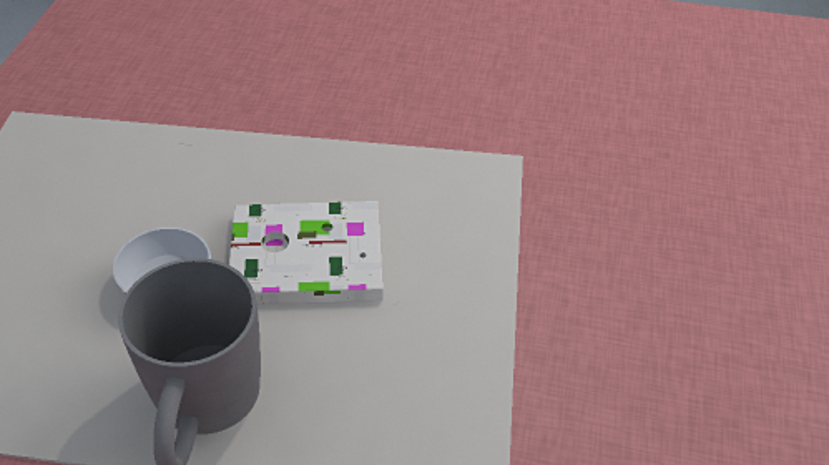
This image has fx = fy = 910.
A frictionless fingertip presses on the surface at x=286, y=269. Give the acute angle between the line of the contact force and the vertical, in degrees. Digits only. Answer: 0
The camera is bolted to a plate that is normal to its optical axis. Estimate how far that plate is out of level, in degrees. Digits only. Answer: 43
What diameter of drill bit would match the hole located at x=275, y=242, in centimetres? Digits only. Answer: 1.8
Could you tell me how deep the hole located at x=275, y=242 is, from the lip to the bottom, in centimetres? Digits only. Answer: 0.7
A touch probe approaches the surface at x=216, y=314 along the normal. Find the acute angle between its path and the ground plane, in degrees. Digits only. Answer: 5
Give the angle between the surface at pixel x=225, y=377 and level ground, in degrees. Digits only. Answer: 87
